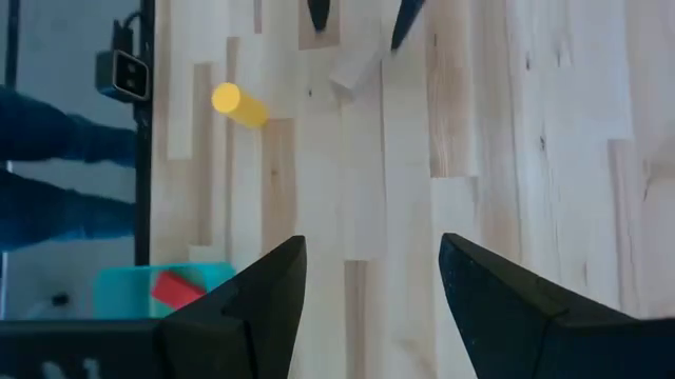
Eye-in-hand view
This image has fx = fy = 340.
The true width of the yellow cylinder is 3 centimeters.
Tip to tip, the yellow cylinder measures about 6 centimeters.
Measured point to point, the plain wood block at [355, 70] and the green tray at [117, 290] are 34 centimeters apart.
